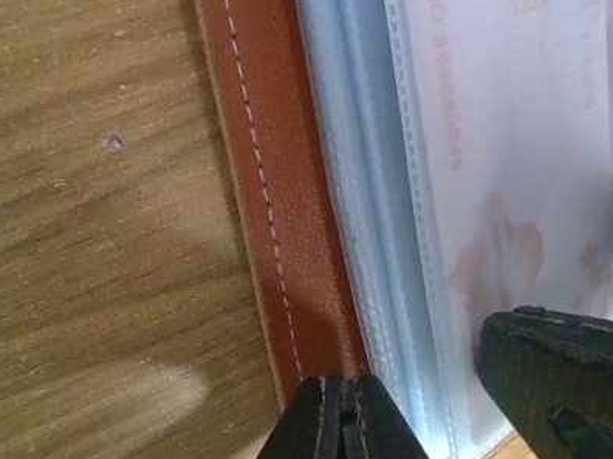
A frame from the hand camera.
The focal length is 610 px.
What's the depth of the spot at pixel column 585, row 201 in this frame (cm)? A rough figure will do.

11 centimeters

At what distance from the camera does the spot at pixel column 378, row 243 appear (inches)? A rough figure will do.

4 inches

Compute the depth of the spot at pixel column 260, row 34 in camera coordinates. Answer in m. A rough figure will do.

0.08 meters

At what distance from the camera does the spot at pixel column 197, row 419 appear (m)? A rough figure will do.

0.10 meters

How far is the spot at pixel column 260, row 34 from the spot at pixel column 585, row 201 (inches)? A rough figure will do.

3 inches

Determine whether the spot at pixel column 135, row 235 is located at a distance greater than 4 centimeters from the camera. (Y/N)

Y

